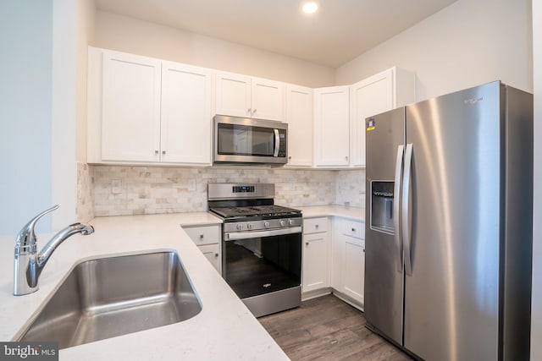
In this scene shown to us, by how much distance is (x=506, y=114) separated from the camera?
1319 mm

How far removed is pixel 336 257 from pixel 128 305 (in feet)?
6.58

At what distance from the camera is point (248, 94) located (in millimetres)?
2551

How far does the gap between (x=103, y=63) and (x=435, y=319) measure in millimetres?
2971

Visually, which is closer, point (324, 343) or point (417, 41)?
point (324, 343)

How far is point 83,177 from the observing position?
6.01 feet

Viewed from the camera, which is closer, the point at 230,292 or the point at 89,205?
the point at 230,292

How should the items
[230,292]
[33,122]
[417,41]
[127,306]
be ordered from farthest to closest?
[417,41] → [33,122] → [127,306] → [230,292]

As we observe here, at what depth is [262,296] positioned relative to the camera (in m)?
2.26

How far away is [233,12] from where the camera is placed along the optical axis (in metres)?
2.29

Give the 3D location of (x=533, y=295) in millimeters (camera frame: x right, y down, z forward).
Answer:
(1337, 586, 1288)

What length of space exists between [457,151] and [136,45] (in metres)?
2.79

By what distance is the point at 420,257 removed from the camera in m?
1.63

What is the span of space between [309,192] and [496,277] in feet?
6.88

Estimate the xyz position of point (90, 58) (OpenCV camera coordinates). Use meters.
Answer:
(-1.41, -0.95, 1.98)

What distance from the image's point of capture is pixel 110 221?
80.0 inches

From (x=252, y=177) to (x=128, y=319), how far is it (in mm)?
1991

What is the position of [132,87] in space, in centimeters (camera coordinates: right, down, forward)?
(-115, -77, 210)

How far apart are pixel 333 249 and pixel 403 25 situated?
2352 mm

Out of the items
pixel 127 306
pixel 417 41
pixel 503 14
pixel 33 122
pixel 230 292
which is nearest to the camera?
pixel 230 292

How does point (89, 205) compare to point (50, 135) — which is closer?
point (50, 135)

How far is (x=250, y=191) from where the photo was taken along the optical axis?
9.18 ft

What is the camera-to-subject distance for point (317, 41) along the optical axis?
2.78 metres
